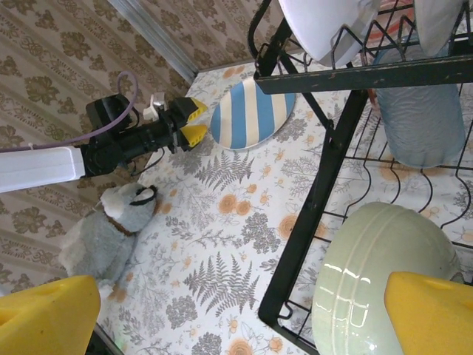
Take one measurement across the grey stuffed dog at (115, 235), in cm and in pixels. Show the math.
True span ≈ 11.9 cm
Edge pixels: (83, 218), (133, 245)
Span in pixels = √((133 − 83)² + (245 − 218)²) = 57 px
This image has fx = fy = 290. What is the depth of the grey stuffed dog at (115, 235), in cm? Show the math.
Distance from the camera = focal length × true span / span in pixels = 290 × 11.9 / 57 = 60.5 cm
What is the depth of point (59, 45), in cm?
68.9
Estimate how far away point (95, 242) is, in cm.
58.3
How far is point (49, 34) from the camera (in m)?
0.67
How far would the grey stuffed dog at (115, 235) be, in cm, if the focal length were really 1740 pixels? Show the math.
Distance from the camera = focal length × true span / span in pixels = 1740 × 11.9 / 57 = 363.3 cm
